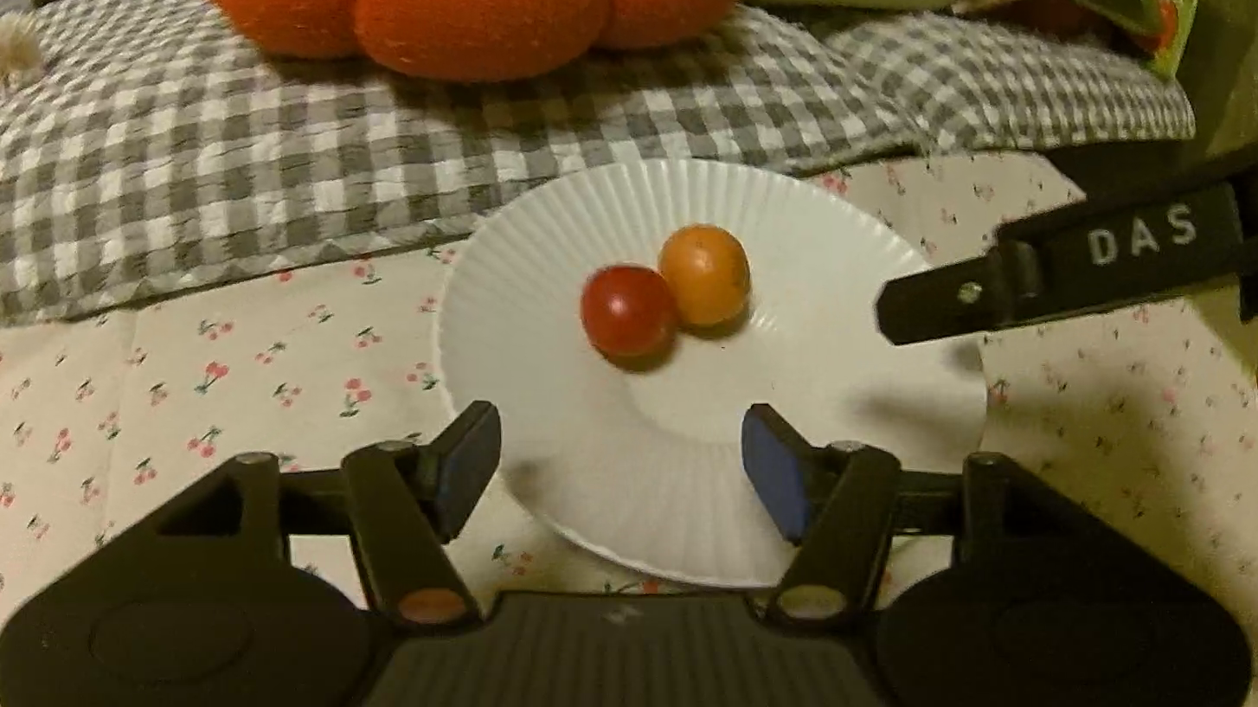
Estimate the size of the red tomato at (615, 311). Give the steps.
Actual span ~ 3.8 cm
Endpoints: (580, 311), (675, 311)
Span in pixels = 675 - 580 = 95 px
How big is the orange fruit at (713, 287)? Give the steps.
Actual span ~ 4.3 cm
Endpoints: (687, 227), (728, 321)
Span in pixels = sqrt((728 - 687)**2 + (321 - 227)**2) = 103 px
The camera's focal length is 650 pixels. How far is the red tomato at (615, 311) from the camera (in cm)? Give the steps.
Distance = focal length * actual span / span in pixels = 650 * 3.8 / 95 = 26.0 cm
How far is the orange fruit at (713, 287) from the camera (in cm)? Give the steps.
Distance = focal length * actual span / span in pixels = 650 * 4.3 / 103 = 27.1 cm
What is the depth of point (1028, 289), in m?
0.10
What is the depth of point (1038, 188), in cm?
39.3
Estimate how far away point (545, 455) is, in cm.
20.2
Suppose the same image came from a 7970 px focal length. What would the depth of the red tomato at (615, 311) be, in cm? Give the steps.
Distance = focal length * actual span / span in pixels = 7970 * 3.8 / 95 = 318.8 cm
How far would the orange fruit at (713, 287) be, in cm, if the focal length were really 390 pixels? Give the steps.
Distance = focal length * actual span / span in pixels = 390 * 4.3 / 103 = 16.3 cm
